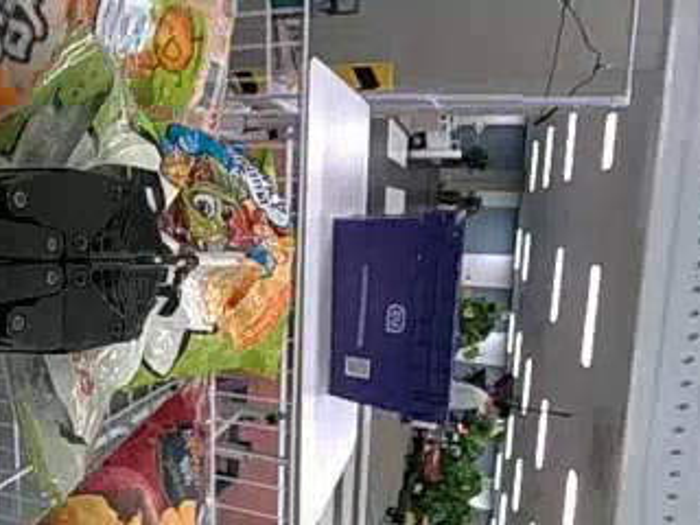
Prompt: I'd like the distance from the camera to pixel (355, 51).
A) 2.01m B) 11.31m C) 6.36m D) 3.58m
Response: A) 2.01m

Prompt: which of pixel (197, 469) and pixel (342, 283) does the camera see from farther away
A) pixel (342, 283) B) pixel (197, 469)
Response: A) pixel (342, 283)

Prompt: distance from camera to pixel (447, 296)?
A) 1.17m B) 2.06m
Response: A) 1.17m

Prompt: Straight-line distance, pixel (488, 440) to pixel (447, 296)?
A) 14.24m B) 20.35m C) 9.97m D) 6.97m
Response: C) 9.97m

